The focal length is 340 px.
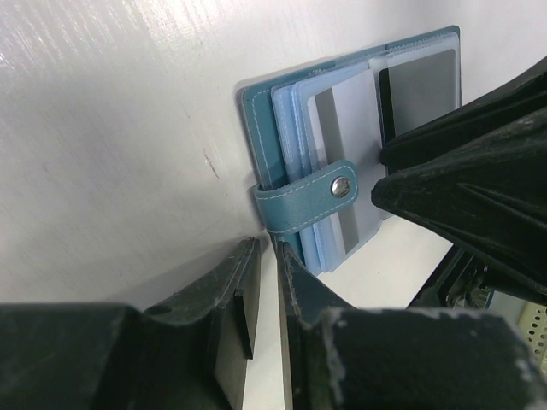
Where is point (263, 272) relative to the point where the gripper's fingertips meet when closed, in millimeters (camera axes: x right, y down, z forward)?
(-2, 15, 12)

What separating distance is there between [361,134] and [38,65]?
0.135 metres

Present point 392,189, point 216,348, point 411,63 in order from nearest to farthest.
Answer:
point 216,348, point 392,189, point 411,63

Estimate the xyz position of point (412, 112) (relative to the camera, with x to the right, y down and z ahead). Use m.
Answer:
(0.080, -0.057, 0.196)

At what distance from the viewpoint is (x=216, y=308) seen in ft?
0.241

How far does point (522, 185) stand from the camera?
122 millimetres

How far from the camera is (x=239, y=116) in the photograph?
0.136m

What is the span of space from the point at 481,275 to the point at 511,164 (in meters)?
0.282

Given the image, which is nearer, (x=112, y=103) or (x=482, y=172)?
(x=112, y=103)

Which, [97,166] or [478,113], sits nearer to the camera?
[97,166]

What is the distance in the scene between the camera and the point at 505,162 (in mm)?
121

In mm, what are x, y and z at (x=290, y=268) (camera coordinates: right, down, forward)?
(4, 19, 104)

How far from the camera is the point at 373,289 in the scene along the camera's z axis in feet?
0.762

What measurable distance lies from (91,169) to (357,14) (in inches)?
5.83

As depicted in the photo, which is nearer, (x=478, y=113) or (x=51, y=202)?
(x=51, y=202)

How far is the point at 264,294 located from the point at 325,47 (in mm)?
123

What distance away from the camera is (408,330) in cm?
3.2

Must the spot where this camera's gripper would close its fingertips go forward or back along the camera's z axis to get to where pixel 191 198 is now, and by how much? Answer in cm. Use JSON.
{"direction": "back", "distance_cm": 2.1}

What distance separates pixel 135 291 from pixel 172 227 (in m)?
0.026

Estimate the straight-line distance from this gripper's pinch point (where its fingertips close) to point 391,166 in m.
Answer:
0.088

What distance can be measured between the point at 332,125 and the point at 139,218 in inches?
3.66

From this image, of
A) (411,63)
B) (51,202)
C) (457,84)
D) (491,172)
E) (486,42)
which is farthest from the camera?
(486,42)

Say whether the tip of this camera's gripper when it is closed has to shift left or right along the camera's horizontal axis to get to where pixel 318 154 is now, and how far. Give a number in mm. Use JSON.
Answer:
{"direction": "right", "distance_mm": 23}

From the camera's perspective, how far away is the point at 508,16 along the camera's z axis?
0.301m

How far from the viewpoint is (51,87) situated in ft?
0.307

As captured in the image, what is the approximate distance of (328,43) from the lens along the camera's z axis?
0.526 ft

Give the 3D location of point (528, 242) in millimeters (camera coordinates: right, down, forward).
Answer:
(100, 13, 131)
